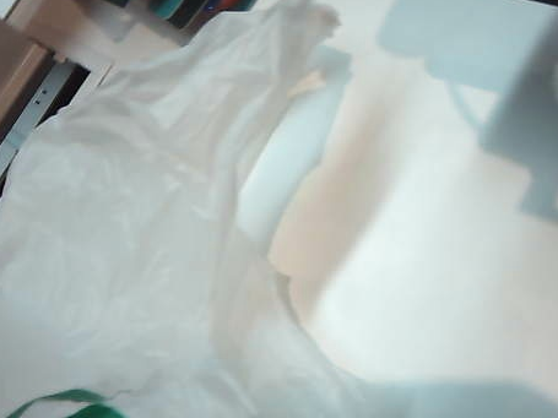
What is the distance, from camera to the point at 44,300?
0.874 feet

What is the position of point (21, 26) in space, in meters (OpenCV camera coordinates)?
(-0.199, -0.141, 0.459)

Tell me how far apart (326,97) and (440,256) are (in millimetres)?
106

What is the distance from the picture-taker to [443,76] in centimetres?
25.6

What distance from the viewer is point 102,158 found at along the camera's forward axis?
24.9 centimetres

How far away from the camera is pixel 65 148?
0.265 m

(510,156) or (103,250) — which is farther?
(103,250)

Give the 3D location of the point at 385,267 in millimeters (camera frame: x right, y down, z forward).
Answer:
(46, 25, 234)

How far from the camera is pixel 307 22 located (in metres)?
0.211

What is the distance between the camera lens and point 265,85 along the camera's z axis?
206 mm

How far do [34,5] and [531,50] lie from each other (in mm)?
382

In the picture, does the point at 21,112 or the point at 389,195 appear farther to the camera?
the point at 21,112

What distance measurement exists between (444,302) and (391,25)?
145 millimetres

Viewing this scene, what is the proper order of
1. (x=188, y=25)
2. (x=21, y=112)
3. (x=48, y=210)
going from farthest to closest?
(x=21, y=112), (x=188, y=25), (x=48, y=210)

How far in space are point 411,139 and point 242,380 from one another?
0.132 meters

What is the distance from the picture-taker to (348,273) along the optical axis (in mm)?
242

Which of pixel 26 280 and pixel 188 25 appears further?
pixel 188 25

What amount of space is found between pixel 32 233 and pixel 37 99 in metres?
0.175

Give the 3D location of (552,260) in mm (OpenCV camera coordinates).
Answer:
(102, 19, 202)

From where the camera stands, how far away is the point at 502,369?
0.644 ft

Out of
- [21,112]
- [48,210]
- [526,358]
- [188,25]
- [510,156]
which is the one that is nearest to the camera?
[526,358]

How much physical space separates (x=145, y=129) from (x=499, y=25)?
0.533ft

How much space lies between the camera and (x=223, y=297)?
0.874ft
